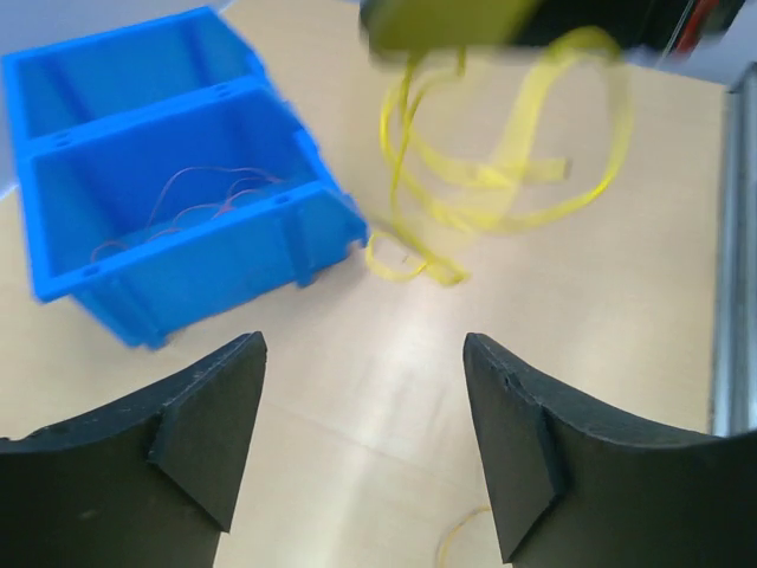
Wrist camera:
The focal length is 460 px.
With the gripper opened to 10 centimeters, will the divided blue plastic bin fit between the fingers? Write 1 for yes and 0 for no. 0
